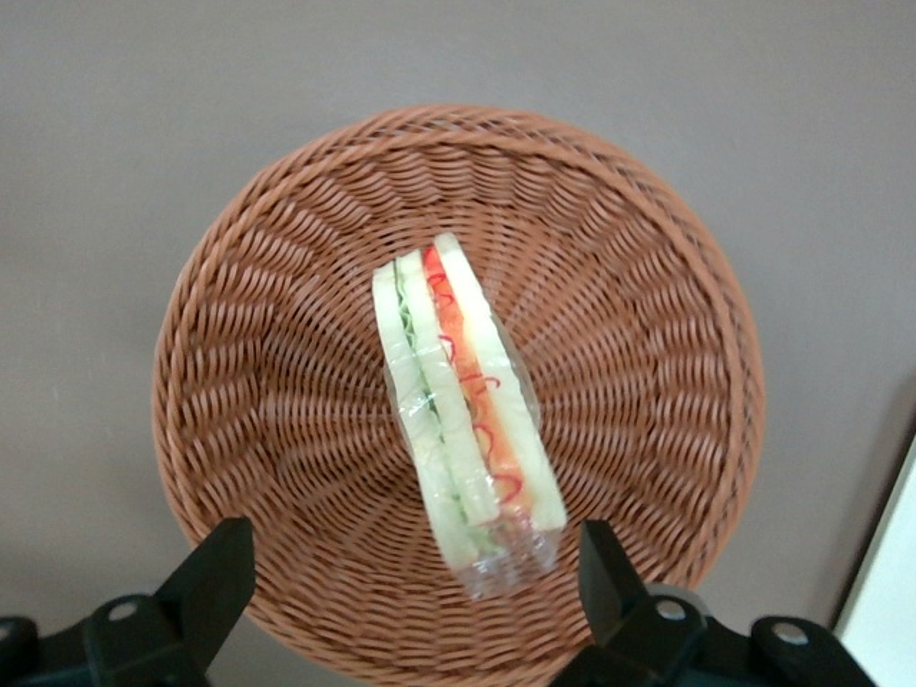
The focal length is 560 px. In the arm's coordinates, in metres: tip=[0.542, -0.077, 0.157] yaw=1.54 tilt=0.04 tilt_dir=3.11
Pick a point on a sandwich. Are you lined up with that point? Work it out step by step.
Sandwich: pixel (458, 400)
Spot straight below the gripper: (428, 479)
Gap right in the picture ~ 0.011 m
Gap up in the picture ~ 0.026 m
Picture right, in the arm's axes = (cos(yaw), sin(yaw)) = (cos(1.54), sin(1.54)) = (0.031, 1.000)
Picture up, in the arm's axes = (-sin(yaw), cos(yaw)) = (-1.000, 0.031)
Move = gap right * picture right + gap up * picture up = 0.011 * (0.031, 1.000) + 0.026 * (-1.000, 0.031) = (-0.026, 0.012) m
New position = tip + move = (0.542, -0.077) + (-0.026, 0.012) = (0.516, -0.065) m
Length of the move = sqrt((-0.026)**2 + 0.012**2) = 0.029 m
Lined up (within 0.02 m)? 0.029 >= 0.02, so no
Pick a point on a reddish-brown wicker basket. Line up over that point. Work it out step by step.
Reddish-brown wicker basket: pixel (286, 359)
Spot straight below the gripper: (428, 479)
Gap right in the picture ~ -0.082 m
Gap up in the picture ~ 0.030 m
Picture right, in the arm's axes = (cos(yaw), sin(yaw)) = (cos(1.54), sin(1.54)) = (0.031, 1.000)
Picture up, in the arm's axes = (-sin(yaw), cos(yaw)) = (-1.000, 0.031)
Move = gap right * picture right + gap up * picture up = -0.082 * (0.031, 1.000) + 0.030 * (-1.000, 0.031) = (-0.033, -0.081) m
New position = tip + move = (0.542, -0.077) + (-0.033, -0.081) = (0.509, -0.158) m
Length of the move = sqrt((-0.033)**2 + (-0.081)**2) = 0.087 m
Lined up before the move (within 0.02 m)? 0.087 >= 0.02, so no
